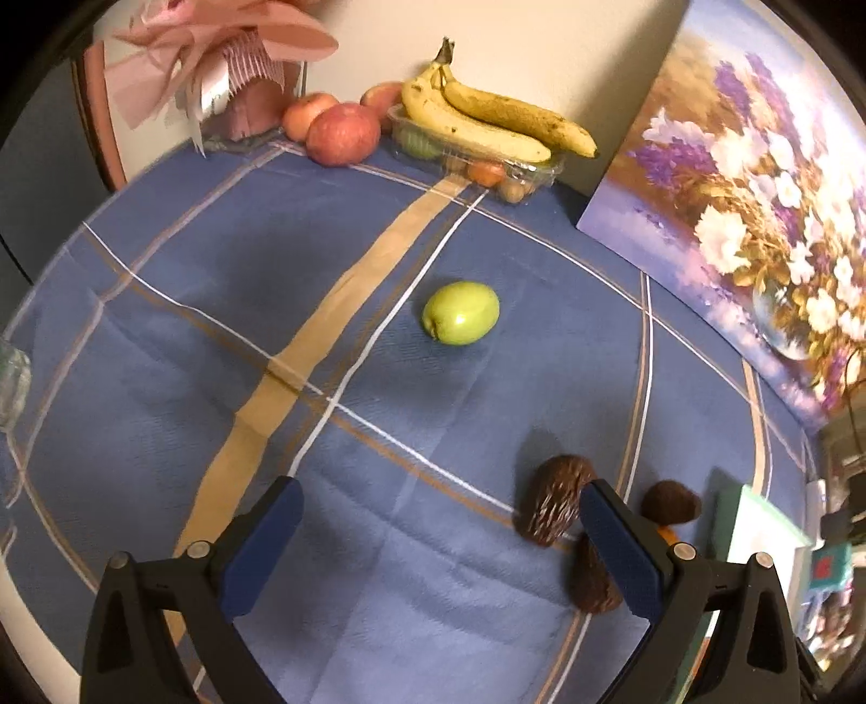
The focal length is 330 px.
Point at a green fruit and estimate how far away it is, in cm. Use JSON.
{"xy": [461, 311], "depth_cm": 19.3}
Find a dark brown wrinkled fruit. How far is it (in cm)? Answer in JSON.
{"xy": [548, 509], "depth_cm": 16.3}
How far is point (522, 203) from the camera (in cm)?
30.5
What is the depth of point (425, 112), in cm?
24.6
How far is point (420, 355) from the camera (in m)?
0.206
